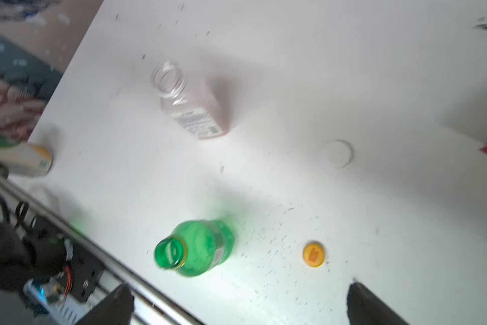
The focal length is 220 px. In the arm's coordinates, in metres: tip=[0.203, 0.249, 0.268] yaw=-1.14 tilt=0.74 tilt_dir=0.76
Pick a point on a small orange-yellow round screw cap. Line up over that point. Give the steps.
Small orange-yellow round screw cap: pixel (314, 252)
Where the gripper would land: (290, 243)
Error right in the picture ≈ 0.034 m
Error up in the picture ≈ -0.009 m
Picture right, in the arm's axes = (cos(yaw), sin(yaw)) = (cos(-1.14), sin(-1.14)) = (0.418, -0.909)
Picture up, in the arm's axes = (-sin(yaw), cos(yaw)) = (0.909, 0.418)
Move = error right × picture right + error up × picture up = 0.034 × (0.418, -0.909) + (-0.009) × (0.909, 0.418) = (0.006, -0.035) m
Goal = tip + move = (0.203, 0.249) + (0.006, -0.035) = (0.209, 0.214) m
Length of the move = √(0.006² + (-0.035)²) = 0.036 m
Lined up already (within 0.02 m)? 0.036 ≥ 0.02, so no
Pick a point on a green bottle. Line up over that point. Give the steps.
Green bottle: pixel (199, 245)
Where the gripper would land: (290, 243)
Error right in the picture ≈ -0.088 m
Error up in the picture ≈ 0.005 m
Picture right, in the arm's axes = (cos(yaw), sin(yaw)) = (cos(-1.14), sin(-1.14)) = (0.418, -0.909)
Picture up, in the arm's axes = (-sin(yaw), cos(yaw)) = (0.909, 0.418)
Move = error right × picture right + error up × picture up = -0.088 × (0.418, -0.909) + 0.005 × (0.909, 0.418) = (-0.032, 0.082) m
Goal = tip + move = (0.203, 0.249) + (-0.032, 0.082) = (0.171, 0.331) m
Length of the move = √((-0.032)² + 0.082²) = 0.088 m
Lined up already (within 0.02 m)? 0.088 ≥ 0.02, so no
